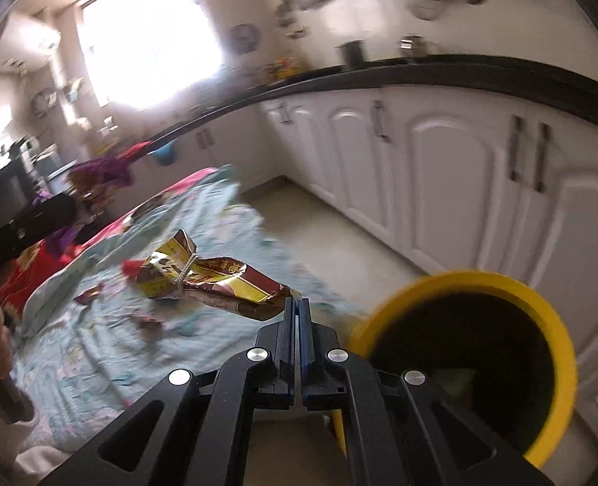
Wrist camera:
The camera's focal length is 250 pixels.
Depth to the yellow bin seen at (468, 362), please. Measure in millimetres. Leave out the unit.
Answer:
298
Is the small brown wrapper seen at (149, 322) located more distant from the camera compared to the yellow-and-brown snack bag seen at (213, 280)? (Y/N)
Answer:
Y
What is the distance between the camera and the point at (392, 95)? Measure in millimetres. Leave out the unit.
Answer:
518
